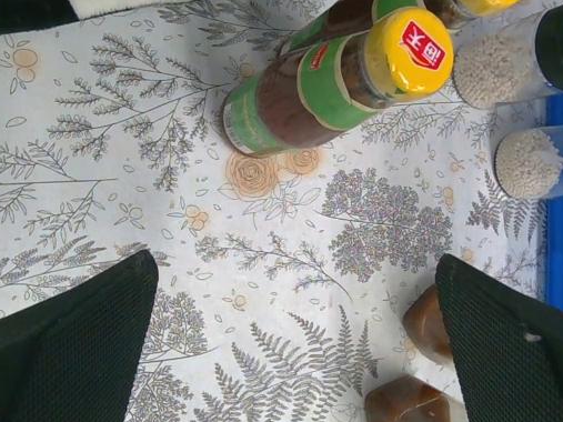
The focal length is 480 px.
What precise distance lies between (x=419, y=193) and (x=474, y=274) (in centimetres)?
28.9

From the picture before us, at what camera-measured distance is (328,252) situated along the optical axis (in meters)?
0.37

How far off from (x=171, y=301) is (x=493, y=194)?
29.8 cm

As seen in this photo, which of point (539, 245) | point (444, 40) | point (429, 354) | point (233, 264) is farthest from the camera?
point (539, 245)

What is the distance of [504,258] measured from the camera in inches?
17.19

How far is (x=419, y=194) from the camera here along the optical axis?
0.40m

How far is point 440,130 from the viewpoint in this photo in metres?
0.41

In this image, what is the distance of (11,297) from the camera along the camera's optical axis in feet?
0.95

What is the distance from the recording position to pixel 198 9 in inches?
12.82

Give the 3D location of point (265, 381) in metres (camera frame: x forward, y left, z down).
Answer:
(0.352, 0.011, 0.124)

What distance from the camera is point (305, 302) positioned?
1.186 feet

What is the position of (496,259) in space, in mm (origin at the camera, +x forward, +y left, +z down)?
(433, -200, 45)

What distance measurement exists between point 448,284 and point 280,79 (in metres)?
0.14

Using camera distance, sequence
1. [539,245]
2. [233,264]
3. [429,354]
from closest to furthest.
[233,264]
[429,354]
[539,245]

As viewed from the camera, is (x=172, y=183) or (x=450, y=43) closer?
(x=450, y=43)

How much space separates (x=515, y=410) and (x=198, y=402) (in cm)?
27.6

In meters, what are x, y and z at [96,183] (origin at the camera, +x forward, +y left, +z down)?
(0.306, 0.117, -0.017)

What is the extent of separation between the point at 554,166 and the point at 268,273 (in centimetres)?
24.8

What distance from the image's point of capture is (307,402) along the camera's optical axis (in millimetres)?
364

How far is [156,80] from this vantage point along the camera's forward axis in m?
0.32

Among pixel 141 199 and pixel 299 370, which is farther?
pixel 299 370

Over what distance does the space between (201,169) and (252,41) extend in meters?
0.10

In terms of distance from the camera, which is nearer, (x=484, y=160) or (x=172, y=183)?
(x=172, y=183)
